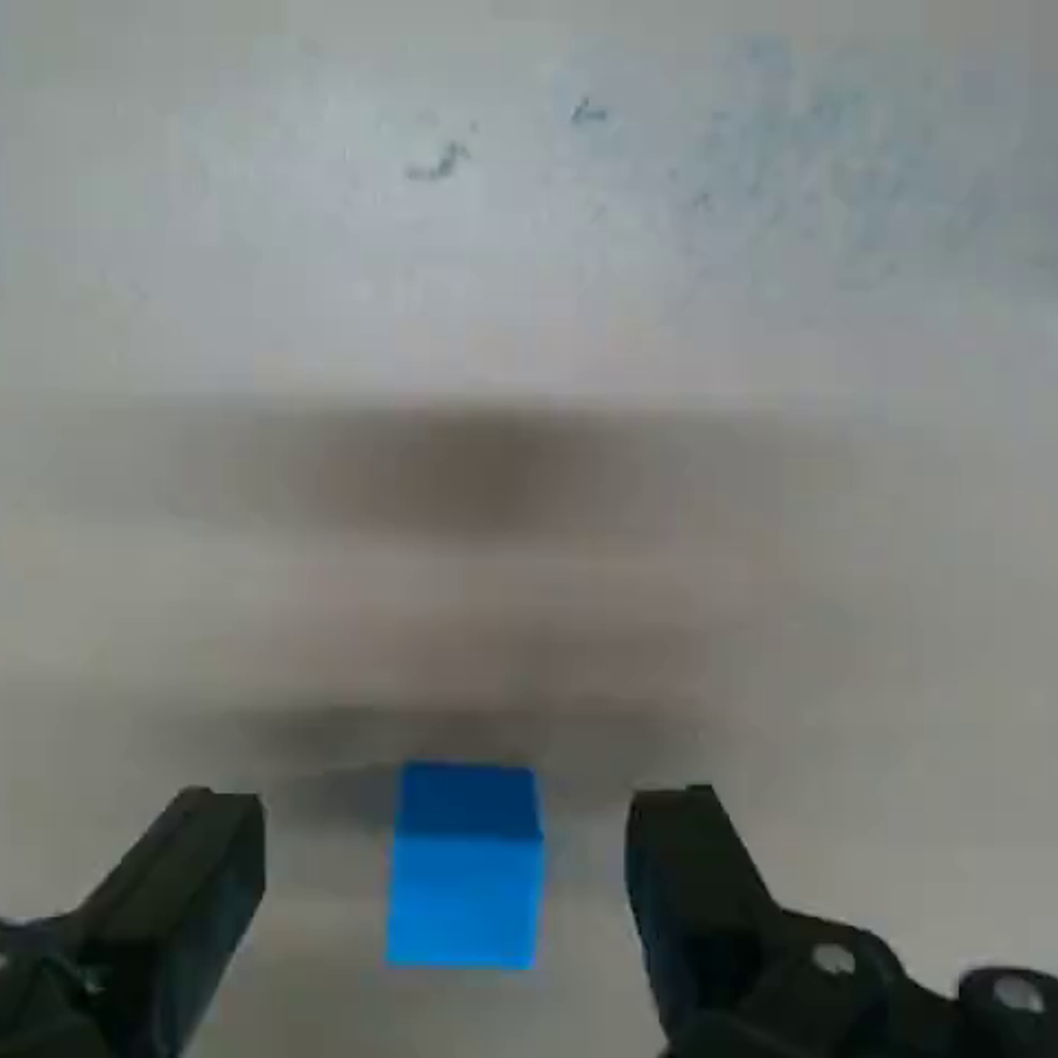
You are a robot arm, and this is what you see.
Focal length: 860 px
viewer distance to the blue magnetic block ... 19.5 centimetres
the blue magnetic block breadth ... 3.5 centimetres
